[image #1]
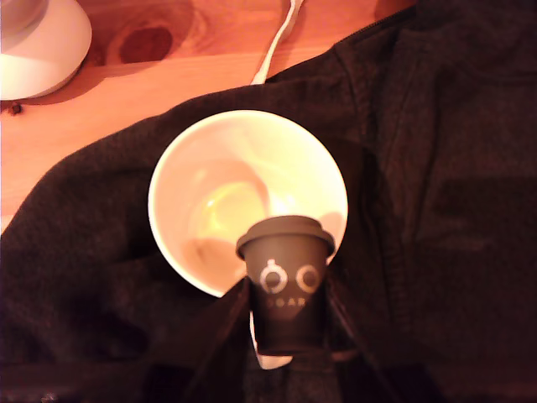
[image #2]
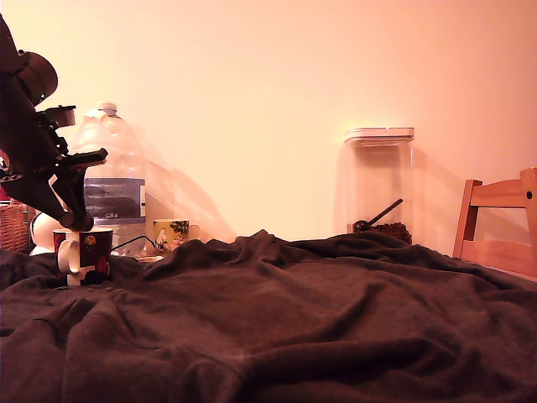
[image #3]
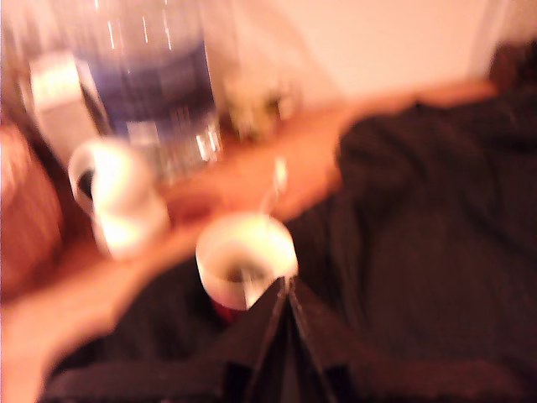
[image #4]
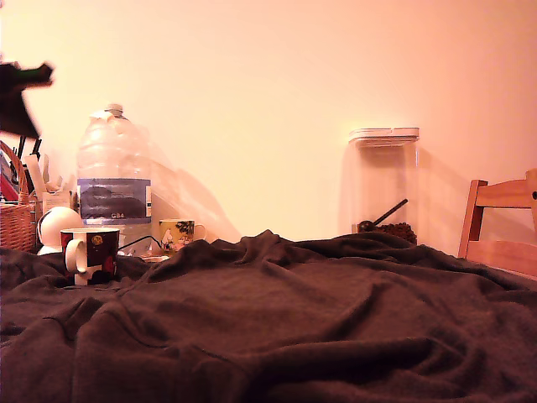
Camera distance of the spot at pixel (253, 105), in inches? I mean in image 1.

Close to 9.7 inches.

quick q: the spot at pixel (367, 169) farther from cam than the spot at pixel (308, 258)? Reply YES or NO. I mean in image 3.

YES.

